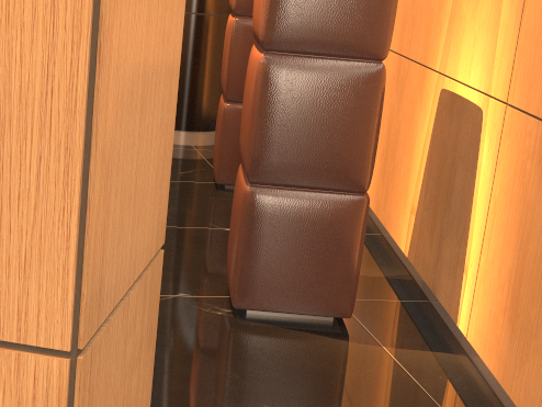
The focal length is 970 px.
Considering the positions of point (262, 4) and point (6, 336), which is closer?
point (6, 336)

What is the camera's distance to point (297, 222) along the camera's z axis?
3.62 meters

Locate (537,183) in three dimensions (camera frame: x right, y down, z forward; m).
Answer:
(0.78, -0.06, 2.98)

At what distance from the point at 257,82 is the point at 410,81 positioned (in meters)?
1.33

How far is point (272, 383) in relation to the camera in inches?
125

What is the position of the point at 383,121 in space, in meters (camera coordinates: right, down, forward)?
(0.58, -0.43, 5.13)

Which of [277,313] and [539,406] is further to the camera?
[277,313]

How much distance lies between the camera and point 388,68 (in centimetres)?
511

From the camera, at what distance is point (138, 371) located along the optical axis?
124 centimetres

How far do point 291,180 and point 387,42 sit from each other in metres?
0.60

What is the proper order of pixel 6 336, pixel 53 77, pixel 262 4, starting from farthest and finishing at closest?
pixel 262 4, pixel 6 336, pixel 53 77

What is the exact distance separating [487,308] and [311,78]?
39.2 inches

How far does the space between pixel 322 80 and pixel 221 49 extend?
3509 millimetres

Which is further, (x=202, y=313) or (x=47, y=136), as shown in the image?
(x=202, y=313)

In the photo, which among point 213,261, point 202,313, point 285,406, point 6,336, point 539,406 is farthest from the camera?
point 213,261

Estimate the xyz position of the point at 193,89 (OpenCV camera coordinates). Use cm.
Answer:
(-55, -81, 687)

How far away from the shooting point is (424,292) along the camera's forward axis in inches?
169

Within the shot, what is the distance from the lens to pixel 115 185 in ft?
3.22

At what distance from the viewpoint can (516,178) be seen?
3154mm

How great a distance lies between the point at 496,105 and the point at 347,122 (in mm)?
511

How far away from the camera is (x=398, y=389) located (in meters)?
3.25

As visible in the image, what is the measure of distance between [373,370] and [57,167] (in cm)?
263

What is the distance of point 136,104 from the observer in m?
1.03
